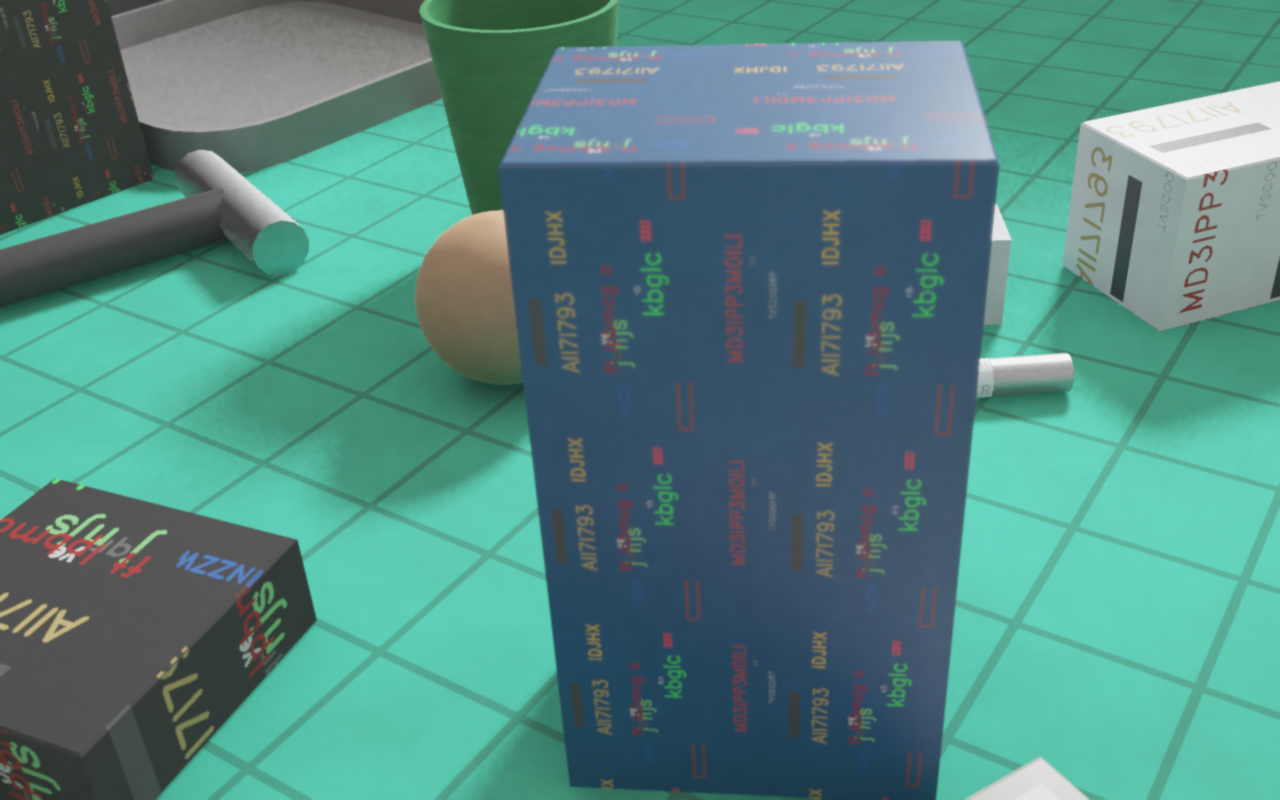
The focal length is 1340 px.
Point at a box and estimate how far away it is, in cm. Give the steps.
Location: (752, 404)
Endpoints: (527, 420), (973, 420)
Apparent size = 973 - 527 = 446 px
Real size: about 9.5 cm
Distance = focal length * real size / apparent size = 1340 * 9.5 / 446 = 28.5 cm
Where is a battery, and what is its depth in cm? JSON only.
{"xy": [1025, 375], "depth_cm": 49.3}
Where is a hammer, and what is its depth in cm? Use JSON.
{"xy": [160, 234], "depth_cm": 62.1}
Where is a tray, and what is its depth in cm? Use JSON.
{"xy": [270, 74], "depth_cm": 85.1}
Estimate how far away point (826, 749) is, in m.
0.34
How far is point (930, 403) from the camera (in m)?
0.28
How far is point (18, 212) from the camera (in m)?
0.67
